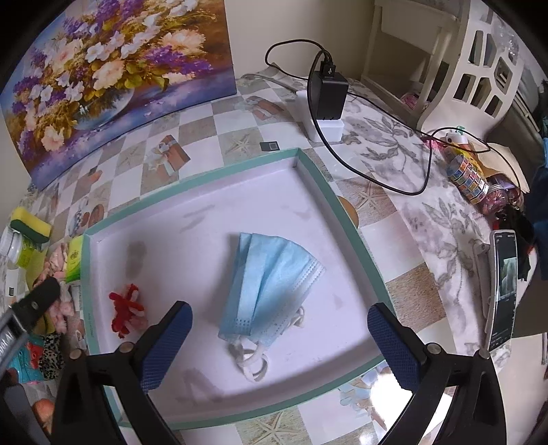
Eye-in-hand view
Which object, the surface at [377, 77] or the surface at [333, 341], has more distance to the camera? I think the surface at [377, 77].
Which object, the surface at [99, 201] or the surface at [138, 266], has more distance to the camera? I think the surface at [99, 201].
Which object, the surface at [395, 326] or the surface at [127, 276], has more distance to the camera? I think the surface at [127, 276].
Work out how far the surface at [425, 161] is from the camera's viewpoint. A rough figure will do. 11 inches or so.
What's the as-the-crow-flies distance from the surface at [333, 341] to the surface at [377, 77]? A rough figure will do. Looks like 25 inches.
